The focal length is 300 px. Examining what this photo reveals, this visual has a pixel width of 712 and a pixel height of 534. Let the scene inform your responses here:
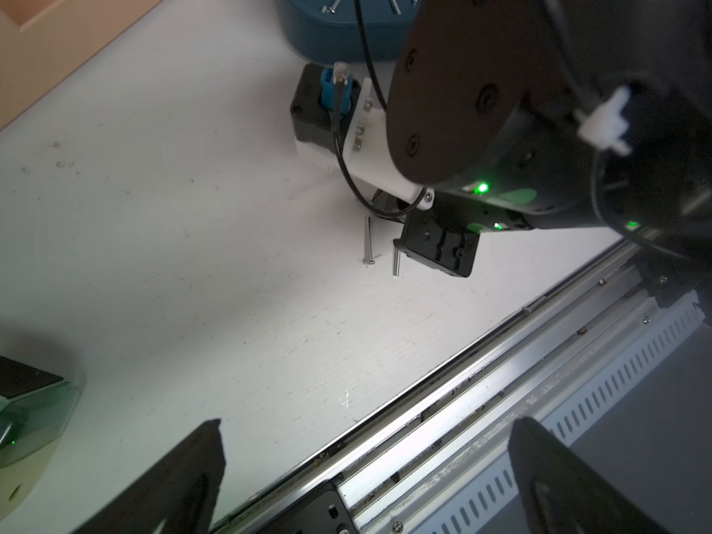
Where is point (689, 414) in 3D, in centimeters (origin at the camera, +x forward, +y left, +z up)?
(34.3, -40.5, -16.7)

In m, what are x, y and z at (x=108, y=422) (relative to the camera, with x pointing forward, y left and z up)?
(0.236, 0.185, -0.109)

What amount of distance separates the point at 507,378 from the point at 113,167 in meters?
0.400

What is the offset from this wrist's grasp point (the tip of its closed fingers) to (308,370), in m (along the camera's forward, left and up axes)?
(0.171, 0.046, -0.035)

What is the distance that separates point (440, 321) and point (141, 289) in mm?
260

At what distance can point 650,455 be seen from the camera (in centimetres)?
32.8

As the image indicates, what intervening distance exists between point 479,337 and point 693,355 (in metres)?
0.301

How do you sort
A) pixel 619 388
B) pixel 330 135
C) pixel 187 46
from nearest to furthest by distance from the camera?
pixel 330 135
pixel 187 46
pixel 619 388

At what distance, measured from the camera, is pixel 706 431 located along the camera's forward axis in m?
0.347

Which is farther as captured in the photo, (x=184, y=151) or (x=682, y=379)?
(x=682, y=379)

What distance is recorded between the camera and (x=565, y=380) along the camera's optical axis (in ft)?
1.032

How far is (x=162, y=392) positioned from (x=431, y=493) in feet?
0.814

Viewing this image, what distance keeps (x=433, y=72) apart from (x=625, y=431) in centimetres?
43.1

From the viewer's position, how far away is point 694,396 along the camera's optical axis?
0.348 metres

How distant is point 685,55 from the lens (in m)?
0.061

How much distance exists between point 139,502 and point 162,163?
0.256 m

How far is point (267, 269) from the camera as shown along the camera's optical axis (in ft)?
0.873

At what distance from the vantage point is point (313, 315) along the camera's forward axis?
0.271m

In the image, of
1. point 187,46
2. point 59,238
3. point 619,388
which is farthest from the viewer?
point 619,388

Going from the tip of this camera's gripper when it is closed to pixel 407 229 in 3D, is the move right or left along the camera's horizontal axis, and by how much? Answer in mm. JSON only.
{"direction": "right", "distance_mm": 28}

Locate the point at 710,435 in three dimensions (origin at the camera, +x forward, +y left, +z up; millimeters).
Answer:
(348, -438, -194)

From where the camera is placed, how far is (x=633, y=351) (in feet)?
1.097

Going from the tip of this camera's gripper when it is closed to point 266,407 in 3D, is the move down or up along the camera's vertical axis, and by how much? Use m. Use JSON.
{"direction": "down", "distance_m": 0.061}

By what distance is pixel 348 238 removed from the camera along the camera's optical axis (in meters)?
0.282

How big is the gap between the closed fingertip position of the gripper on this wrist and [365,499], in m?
0.232

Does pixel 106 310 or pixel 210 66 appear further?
pixel 210 66

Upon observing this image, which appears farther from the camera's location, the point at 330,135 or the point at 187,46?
the point at 187,46
